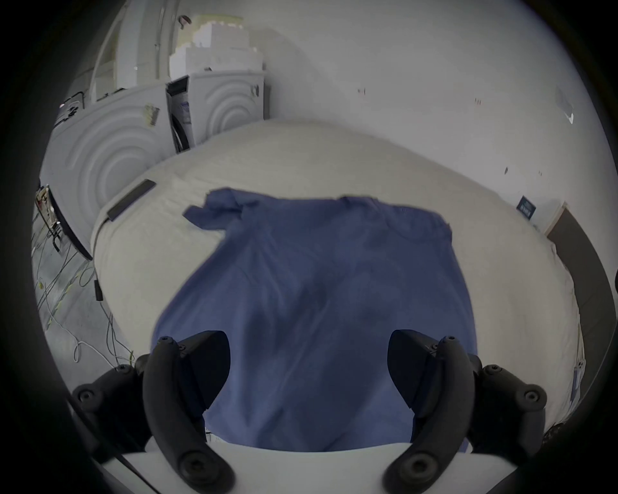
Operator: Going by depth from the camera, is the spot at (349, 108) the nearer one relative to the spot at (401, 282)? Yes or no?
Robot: No
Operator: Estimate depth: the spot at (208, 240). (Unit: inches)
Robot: 9.9
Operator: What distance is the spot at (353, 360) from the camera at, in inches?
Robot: 6.3
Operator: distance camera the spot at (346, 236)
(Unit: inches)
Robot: 10.5
